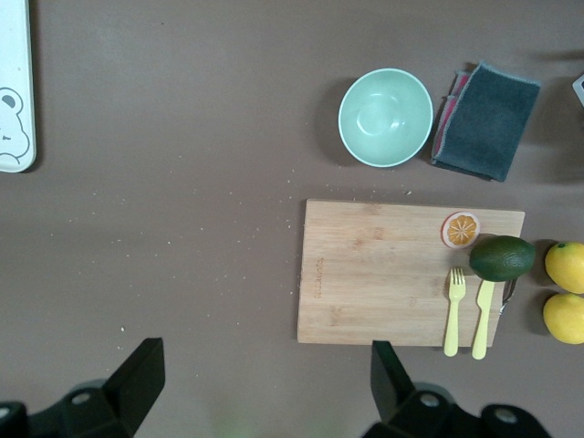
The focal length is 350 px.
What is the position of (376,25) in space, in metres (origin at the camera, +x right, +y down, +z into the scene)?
(0.108, -0.256, 0.459)

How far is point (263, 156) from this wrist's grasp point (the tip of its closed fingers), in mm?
371

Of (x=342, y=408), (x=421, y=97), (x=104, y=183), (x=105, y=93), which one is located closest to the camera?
(x=421, y=97)

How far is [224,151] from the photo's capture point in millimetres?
498

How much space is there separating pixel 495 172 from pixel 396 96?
0.184 metres

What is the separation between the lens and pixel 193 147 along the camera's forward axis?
0.495 metres

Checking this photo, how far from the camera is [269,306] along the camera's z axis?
56.7 centimetres

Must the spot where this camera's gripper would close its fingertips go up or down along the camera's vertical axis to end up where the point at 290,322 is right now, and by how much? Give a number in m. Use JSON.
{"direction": "down", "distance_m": 0.107}

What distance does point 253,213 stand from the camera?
1.717ft

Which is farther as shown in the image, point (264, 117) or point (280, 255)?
point (280, 255)

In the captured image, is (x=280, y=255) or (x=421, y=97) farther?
(x=280, y=255)

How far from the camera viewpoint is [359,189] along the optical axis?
0.518 m

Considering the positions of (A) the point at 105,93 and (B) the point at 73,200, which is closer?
(A) the point at 105,93

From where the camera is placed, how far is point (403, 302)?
55.7 cm

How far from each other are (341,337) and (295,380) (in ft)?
0.393

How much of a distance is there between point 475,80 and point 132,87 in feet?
1.508

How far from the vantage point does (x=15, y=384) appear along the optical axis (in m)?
0.594

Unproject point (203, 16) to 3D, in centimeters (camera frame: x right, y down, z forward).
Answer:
(-11.7, -26.2, 45.0)

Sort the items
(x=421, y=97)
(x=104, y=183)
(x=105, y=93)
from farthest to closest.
1. (x=104, y=183)
2. (x=105, y=93)
3. (x=421, y=97)

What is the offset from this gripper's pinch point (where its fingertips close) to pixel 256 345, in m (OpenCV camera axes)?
(-0.051, 0.148, 0.423)

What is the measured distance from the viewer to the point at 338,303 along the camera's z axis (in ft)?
1.820

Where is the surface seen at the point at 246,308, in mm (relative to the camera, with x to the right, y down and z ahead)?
(-75, 142, 567)

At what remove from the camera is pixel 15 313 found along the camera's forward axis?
558 millimetres

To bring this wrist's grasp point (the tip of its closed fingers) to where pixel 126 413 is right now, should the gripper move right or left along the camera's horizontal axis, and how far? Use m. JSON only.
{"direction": "left", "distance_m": 0.045}

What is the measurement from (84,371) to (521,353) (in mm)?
750

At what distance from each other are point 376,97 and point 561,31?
264 millimetres

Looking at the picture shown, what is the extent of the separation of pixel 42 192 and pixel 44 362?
295 millimetres
